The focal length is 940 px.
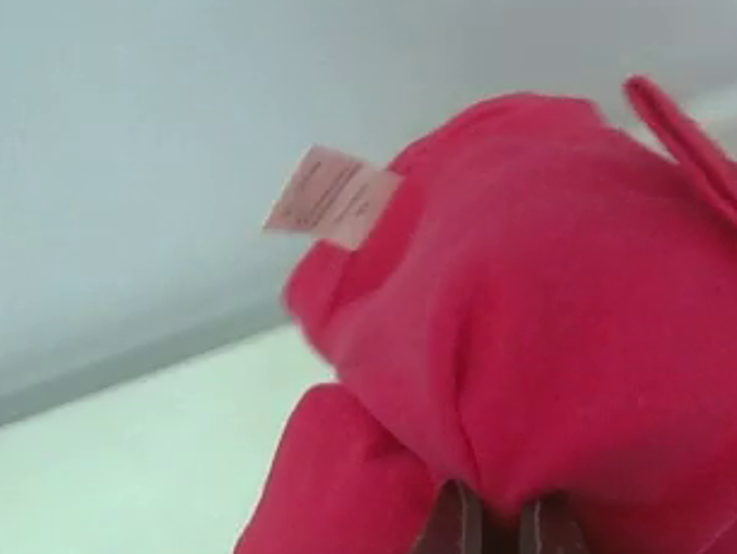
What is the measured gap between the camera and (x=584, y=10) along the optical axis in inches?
19.23

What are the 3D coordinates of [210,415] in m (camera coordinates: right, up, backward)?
(-0.106, -0.093, -0.649)

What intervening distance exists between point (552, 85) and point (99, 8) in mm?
235

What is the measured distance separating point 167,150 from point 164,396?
209 millimetres

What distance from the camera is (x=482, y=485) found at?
0.418ft

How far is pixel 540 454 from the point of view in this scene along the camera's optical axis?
0.126 metres

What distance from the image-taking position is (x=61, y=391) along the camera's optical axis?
2.304ft

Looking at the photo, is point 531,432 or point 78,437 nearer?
point 531,432

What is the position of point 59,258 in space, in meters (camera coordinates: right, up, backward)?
(-0.183, 0.010, -0.596)

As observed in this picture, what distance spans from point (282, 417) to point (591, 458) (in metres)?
0.512

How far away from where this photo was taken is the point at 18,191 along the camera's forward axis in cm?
54.3

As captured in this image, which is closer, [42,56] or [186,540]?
[42,56]

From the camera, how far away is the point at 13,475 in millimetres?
689

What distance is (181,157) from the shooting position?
53.8 centimetres

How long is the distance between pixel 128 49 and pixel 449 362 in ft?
1.246

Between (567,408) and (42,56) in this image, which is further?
(42,56)

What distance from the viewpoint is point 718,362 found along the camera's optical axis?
0.416 feet

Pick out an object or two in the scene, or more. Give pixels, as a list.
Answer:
- neck label (331, 193)
